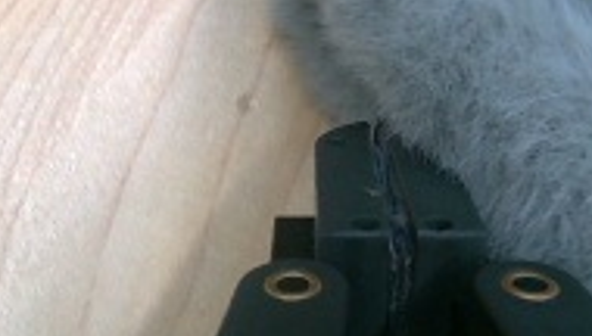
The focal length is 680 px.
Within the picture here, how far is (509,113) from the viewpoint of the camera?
9.8 cm

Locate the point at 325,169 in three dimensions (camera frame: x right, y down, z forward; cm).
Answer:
(0.4, 0.0, 9.9)

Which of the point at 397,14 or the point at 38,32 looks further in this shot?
the point at 38,32

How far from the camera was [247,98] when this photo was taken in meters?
0.134

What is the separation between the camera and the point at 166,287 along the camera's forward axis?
11.8 centimetres

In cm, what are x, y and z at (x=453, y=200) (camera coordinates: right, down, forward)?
(2.1, 0.4, 9.0)

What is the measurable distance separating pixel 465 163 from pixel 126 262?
61mm

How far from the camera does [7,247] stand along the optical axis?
0.389 ft

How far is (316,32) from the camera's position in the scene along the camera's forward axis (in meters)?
0.136

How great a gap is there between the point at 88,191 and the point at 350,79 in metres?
0.051

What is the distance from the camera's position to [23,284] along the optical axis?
116 millimetres

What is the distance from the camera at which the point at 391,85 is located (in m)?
0.104

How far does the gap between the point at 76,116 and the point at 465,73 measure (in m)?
0.072

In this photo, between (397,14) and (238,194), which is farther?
(238,194)

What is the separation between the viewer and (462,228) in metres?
0.084

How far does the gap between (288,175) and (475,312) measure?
0.196ft

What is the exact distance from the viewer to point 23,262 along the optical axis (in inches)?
4.63

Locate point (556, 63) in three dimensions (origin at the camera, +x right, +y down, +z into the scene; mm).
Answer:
(40, -16, 103)

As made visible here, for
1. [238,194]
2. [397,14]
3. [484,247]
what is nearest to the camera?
[484,247]

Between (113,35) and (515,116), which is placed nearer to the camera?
(515,116)

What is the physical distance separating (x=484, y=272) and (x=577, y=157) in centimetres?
2.9

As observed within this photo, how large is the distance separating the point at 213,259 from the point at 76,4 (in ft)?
0.195

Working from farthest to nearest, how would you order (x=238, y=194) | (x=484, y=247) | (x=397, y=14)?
(x=238, y=194), (x=397, y=14), (x=484, y=247)
